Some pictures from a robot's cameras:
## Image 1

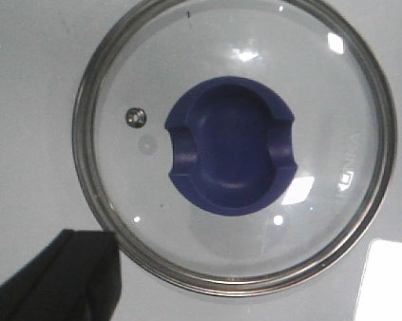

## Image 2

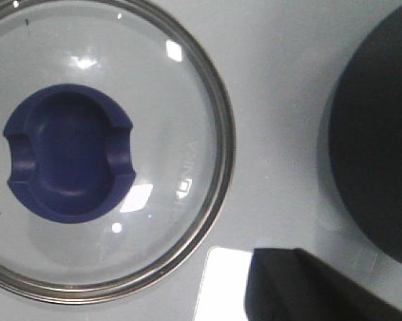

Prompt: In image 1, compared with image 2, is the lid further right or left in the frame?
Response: right

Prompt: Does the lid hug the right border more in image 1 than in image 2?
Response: yes

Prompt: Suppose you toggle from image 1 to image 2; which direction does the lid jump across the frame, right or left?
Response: left

